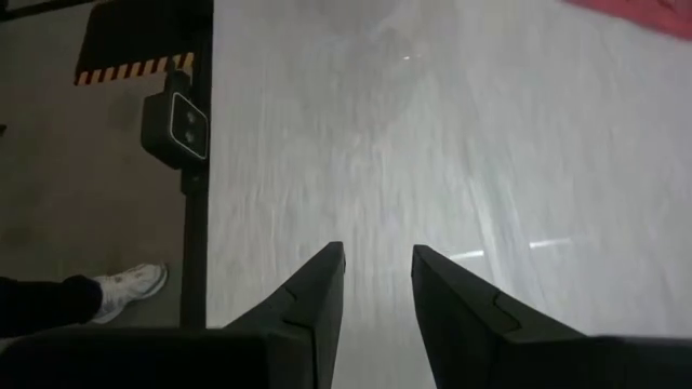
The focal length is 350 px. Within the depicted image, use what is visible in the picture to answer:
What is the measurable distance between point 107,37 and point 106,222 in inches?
37.12

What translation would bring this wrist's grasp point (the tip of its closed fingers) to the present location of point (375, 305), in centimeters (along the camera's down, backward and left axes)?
(5.3, -12.0, -0.8)

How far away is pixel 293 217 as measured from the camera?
25.9 cm

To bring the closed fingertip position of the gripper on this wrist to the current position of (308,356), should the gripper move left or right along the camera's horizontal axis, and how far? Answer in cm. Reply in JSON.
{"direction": "left", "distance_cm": 1.7}

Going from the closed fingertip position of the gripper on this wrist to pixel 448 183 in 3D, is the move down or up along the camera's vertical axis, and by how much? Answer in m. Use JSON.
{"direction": "up", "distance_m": 0.028}

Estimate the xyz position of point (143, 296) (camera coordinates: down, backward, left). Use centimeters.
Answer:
(30.3, -105.4, 61.7)

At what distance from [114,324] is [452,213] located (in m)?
1.23

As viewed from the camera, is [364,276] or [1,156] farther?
[1,156]

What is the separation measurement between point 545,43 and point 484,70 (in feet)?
0.18

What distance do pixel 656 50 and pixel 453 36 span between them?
5.90 inches

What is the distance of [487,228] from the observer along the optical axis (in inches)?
9.29

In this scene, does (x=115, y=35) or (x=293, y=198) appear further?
(x=115, y=35)

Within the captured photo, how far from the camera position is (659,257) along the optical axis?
0.21 meters

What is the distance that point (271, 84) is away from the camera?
304mm

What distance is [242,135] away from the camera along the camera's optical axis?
0.29m

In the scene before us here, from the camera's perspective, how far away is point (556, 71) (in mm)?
270

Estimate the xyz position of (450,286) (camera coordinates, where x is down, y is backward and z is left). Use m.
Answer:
(0.020, -0.077, -0.023)

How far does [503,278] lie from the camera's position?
0.22 metres

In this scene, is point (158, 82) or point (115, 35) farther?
point (115, 35)

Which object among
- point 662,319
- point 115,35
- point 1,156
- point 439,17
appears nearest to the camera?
point 662,319

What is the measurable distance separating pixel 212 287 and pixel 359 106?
17.7 cm

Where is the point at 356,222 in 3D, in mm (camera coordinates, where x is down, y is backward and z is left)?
(18, -251, -6)

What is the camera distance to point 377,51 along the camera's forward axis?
0.30 m

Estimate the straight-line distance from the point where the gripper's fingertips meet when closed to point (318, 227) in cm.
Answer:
14.8

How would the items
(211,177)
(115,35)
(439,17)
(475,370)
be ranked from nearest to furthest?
1. (475,370)
2. (211,177)
3. (439,17)
4. (115,35)

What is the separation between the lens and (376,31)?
1.014 ft

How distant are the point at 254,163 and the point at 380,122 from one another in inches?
4.11
